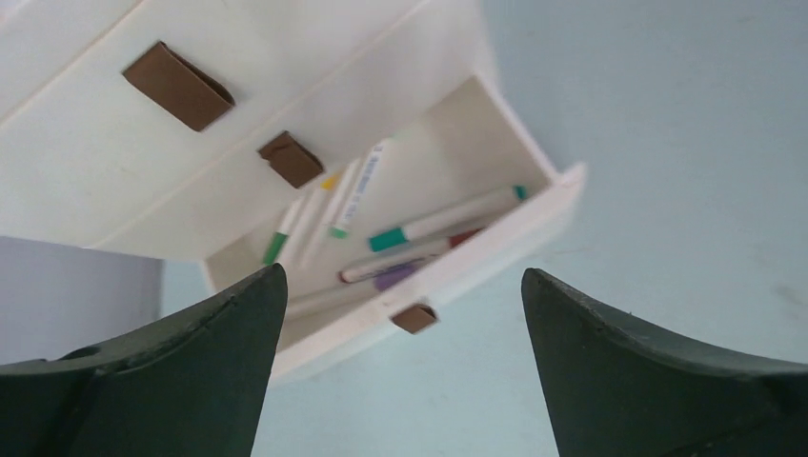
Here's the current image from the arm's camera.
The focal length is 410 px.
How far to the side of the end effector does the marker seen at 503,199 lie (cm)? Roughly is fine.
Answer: Right: 7 centimetres.
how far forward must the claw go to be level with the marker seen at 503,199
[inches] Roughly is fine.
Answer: Approximately 5 inches.
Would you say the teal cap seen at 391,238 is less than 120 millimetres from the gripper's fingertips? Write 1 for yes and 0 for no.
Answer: 0
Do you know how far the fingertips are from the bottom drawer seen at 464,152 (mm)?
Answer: Approximately 194 millimetres.
